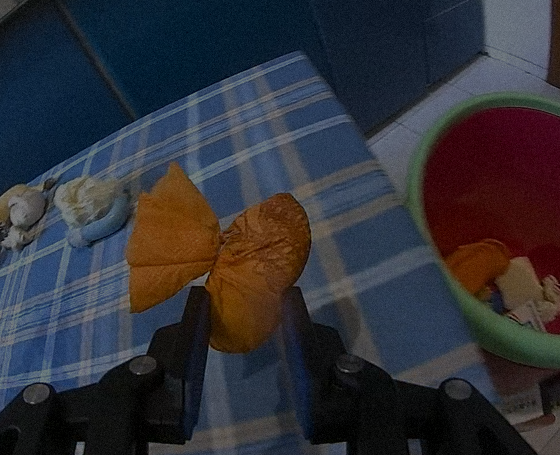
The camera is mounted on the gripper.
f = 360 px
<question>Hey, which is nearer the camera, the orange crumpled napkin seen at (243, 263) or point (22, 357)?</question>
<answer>The orange crumpled napkin seen at (243, 263)</answer>
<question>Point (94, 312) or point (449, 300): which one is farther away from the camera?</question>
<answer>Point (94, 312)</answer>
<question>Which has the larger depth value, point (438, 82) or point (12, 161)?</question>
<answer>Point (438, 82)</answer>
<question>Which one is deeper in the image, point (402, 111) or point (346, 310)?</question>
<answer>Point (402, 111)</answer>
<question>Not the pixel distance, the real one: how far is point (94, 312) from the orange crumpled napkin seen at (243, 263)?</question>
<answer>199 mm</answer>
